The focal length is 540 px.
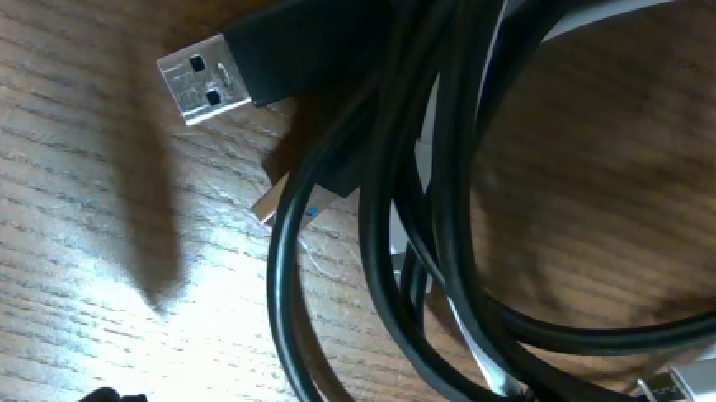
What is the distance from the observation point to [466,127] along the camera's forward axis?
0.07 meters

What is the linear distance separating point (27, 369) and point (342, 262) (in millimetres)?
72

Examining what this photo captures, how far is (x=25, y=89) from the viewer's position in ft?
0.29

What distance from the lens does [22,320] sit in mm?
104

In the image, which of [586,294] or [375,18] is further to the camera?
[586,294]

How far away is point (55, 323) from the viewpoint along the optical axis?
0.11 m

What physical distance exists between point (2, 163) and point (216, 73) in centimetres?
4.3

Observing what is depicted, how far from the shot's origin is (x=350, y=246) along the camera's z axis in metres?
0.11

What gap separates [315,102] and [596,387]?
2.85 inches

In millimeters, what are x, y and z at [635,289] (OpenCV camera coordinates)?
(63, 20, 124)

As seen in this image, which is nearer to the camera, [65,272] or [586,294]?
[65,272]

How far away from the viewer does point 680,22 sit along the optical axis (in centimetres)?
10.3

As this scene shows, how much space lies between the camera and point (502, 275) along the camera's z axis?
0.12 metres

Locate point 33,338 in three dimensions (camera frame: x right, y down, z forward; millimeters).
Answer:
(-68, 29, 106)

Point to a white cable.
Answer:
[715, 379]

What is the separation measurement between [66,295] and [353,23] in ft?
0.25

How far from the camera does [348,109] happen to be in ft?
0.30

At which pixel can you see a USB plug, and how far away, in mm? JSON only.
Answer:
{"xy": [210, 81], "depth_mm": 93}
